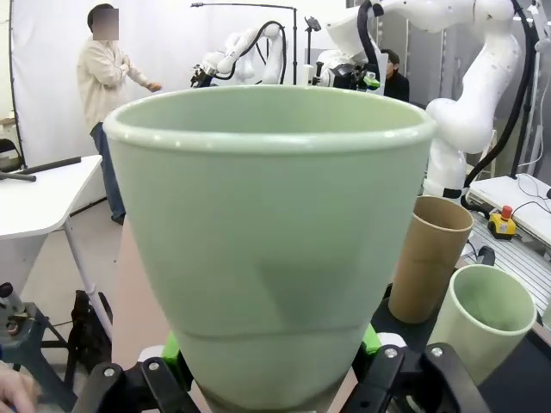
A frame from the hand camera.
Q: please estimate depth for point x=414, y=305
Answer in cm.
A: Roughly 35.7 cm.
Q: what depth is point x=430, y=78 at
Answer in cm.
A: Roughly 297.6 cm.
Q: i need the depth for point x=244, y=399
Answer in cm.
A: Roughly 8.9 cm.
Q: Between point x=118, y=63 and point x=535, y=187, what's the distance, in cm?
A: Roughly 245.8 cm.
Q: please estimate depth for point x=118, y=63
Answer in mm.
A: Roughly 1740 mm.
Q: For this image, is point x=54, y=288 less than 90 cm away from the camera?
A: No.
